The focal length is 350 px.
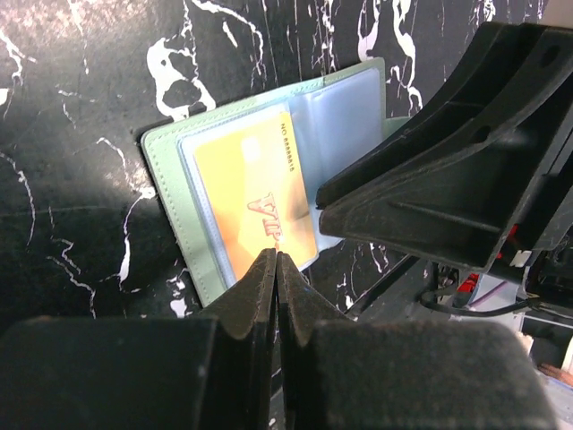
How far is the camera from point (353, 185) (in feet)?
0.622

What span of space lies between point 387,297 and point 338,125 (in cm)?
18.2

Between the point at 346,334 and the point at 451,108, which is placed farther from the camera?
the point at 451,108

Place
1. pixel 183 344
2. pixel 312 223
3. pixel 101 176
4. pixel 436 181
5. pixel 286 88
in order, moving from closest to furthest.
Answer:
1. pixel 183 344
2. pixel 101 176
3. pixel 436 181
4. pixel 286 88
5. pixel 312 223

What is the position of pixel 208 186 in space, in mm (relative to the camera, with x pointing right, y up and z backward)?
(-32, 14, -156)

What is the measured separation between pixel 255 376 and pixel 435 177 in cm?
13.1

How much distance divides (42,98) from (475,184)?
0.172 meters

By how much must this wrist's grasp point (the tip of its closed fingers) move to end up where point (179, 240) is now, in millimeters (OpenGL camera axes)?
(-44, 8, -10)

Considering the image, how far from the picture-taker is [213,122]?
0.505 feet

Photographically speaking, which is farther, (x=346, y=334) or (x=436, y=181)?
(x=436, y=181)

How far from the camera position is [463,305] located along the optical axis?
456 mm

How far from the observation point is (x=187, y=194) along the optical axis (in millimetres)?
154

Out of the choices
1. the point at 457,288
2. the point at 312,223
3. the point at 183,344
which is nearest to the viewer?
the point at 183,344

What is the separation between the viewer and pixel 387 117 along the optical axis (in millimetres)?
244

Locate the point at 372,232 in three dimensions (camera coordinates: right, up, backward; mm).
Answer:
(45, -7, -173)

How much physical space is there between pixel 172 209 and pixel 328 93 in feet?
0.349

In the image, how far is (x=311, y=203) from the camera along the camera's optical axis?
20.1cm

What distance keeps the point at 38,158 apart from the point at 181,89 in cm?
5.9

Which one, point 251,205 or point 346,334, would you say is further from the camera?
point 251,205

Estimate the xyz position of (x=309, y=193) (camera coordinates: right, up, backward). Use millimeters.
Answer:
(17, 13, -198)

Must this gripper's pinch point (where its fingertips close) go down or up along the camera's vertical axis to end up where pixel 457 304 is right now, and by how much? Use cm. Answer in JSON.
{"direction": "down", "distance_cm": 9.2}

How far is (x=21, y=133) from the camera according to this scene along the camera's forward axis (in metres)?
0.114

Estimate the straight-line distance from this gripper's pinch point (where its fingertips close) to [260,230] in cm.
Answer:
3.4

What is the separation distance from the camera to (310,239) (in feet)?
0.674

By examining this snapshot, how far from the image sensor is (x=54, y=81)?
116 mm

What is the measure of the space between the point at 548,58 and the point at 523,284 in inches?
12.59

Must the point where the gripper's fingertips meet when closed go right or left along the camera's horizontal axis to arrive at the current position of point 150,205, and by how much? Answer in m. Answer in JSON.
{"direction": "left", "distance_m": 0.053}
